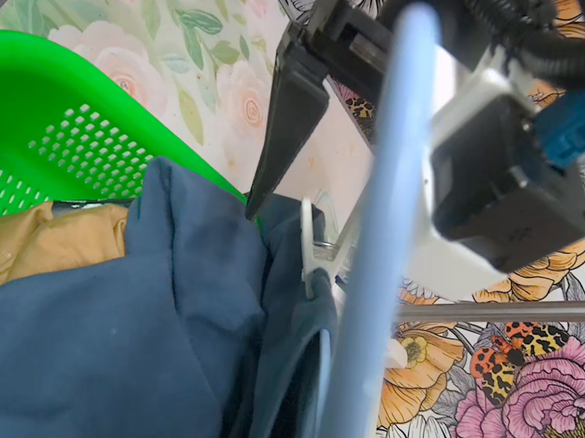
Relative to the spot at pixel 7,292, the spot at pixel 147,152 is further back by 11.1 centimeters.
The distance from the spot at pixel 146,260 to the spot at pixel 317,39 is 14.5 centimeters.
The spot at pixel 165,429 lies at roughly 22.9 centimeters from the camera.
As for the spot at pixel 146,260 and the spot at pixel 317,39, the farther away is the spot at pixel 146,260.
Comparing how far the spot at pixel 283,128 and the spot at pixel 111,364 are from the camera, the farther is the spot at pixel 111,364.
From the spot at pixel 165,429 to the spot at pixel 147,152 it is 17.6 centimeters.
